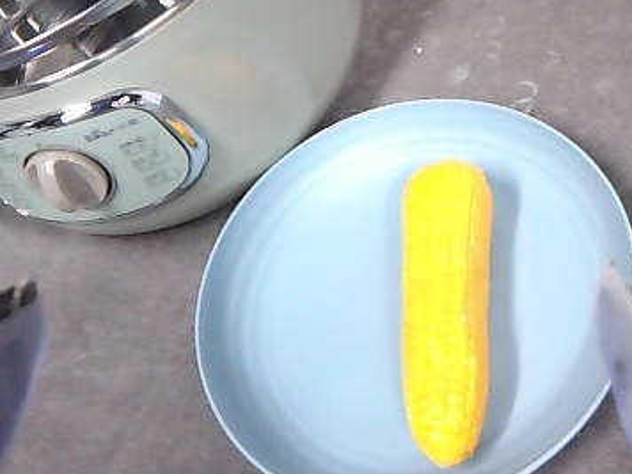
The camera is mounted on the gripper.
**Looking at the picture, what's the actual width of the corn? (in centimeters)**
3.5 centimeters

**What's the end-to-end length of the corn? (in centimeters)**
12.9 centimeters

